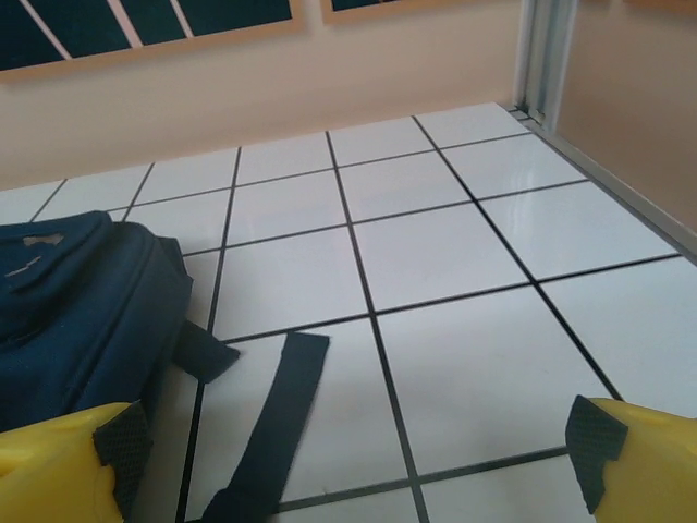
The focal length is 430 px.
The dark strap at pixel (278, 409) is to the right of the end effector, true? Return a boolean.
False
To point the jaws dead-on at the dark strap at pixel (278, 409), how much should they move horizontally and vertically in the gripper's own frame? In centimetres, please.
Left by 3.7 centimetres, down by 8.7 centimetres
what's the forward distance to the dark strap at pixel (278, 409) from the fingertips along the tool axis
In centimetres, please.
9.2 centimetres
